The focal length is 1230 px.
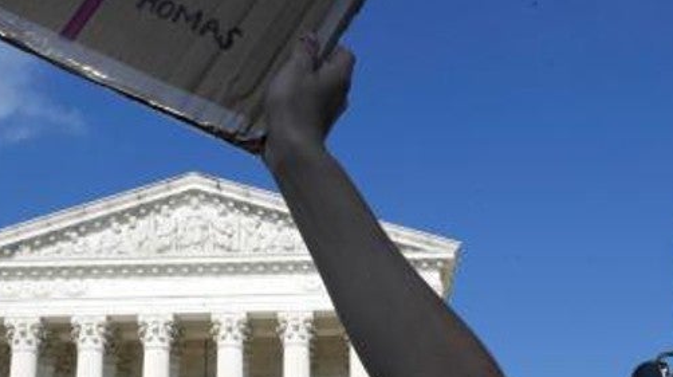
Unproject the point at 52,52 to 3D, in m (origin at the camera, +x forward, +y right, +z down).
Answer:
(2.13, -0.48, -0.23)

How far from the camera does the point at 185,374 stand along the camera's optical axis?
5775cm

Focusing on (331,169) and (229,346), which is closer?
(331,169)

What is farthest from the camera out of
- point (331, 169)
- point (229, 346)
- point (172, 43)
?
point (229, 346)

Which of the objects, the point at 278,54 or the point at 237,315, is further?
the point at 237,315

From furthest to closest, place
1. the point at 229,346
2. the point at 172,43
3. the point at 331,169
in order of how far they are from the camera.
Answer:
1. the point at 229,346
2. the point at 172,43
3. the point at 331,169

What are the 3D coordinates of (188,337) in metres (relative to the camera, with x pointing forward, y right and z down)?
(55.79, -6.63, 6.69)

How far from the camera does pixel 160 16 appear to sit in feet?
6.97

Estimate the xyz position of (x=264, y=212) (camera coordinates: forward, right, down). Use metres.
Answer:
(53.72, -3.09, 1.05)

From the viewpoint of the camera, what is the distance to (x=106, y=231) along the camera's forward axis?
5394 cm

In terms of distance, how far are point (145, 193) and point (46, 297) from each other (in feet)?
19.7

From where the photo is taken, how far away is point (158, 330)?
171 ft

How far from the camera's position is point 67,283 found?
175 ft

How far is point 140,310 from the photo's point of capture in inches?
2068

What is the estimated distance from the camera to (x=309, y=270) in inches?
2115

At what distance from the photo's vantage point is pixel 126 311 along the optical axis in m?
52.6

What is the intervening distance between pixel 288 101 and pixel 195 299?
168 feet

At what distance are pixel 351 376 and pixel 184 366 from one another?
27.0ft

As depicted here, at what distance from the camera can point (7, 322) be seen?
5268 centimetres

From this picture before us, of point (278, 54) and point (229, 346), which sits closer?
point (278, 54)

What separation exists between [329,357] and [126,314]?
994 cm

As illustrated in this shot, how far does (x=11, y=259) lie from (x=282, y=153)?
53.2 m

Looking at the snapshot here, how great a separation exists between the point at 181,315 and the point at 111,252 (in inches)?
160
